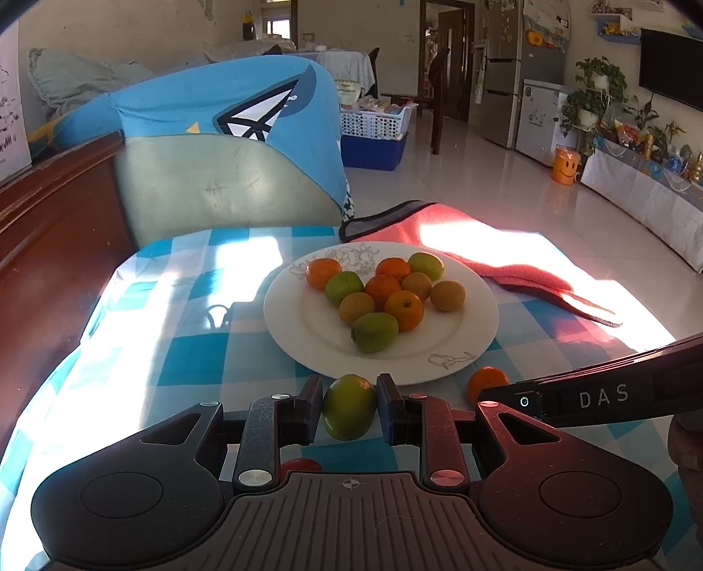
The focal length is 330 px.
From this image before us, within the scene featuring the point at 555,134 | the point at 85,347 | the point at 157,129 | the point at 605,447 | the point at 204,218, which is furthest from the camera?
the point at 555,134

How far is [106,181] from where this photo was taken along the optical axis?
1.025ft

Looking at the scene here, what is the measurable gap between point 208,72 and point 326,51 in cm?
219.8

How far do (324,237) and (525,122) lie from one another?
9.548 feet

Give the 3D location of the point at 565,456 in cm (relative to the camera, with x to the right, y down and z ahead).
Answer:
(5.0, 3.6, 5.9)

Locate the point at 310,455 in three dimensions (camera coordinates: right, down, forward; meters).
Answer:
(-0.026, 0.093, 0.185)

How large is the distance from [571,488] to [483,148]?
10.172ft

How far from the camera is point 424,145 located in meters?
2.366

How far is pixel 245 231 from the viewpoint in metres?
0.416

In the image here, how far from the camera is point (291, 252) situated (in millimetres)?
385

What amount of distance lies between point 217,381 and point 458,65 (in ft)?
16.575

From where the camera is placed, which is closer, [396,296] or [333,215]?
[396,296]

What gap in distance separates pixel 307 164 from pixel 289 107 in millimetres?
78

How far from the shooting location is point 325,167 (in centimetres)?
39.9

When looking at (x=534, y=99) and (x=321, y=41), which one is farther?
(x=321, y=41)

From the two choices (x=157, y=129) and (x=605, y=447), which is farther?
(x=157, y=129)

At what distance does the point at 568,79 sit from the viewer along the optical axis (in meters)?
1.964

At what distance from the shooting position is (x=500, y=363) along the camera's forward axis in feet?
0.793

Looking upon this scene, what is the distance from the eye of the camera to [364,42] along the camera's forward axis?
3452 mm

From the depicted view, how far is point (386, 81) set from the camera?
3.762 metres

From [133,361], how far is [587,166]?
2734 mm

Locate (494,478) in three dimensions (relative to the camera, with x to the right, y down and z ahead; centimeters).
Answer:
(3.0, 3.7, 5.7)

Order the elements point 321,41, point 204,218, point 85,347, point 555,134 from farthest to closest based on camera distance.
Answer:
point 321,41 > point 555,134 > point 204,218 > point 85,347
